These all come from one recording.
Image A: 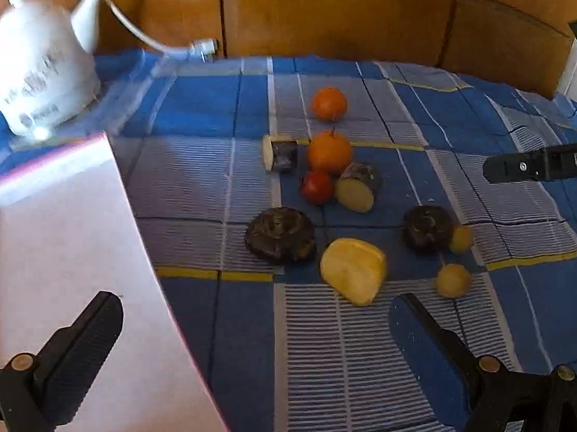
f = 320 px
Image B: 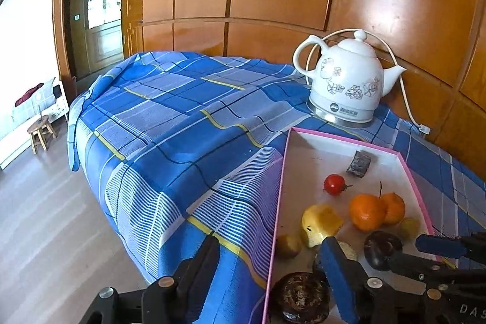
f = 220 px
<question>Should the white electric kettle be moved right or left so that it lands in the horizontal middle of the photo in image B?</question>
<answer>left</answer>
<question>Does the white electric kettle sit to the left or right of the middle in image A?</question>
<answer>left</answer>
